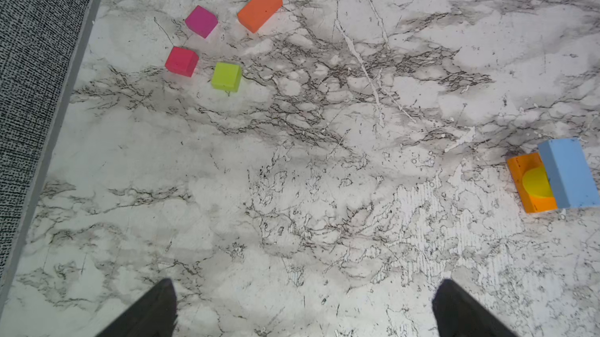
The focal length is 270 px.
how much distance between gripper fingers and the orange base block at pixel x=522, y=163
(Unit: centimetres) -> Around 31.5cm.
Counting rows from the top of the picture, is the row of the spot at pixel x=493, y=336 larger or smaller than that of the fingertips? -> Larger.
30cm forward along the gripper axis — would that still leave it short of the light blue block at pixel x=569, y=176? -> No.
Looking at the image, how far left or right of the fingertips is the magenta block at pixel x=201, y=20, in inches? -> Left: 5.3in.
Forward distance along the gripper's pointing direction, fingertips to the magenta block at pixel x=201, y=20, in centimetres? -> Around 33.3cm.
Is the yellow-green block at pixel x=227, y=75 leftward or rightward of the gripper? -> Left.
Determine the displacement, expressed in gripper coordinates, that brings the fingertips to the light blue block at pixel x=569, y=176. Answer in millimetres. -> Right: 245mm, down: 48mm, forward: 141mm.
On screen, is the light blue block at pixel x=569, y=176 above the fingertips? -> Yes.
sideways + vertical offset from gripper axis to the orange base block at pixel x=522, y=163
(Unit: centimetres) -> Right: 24.3cm, down: 6.3cm.
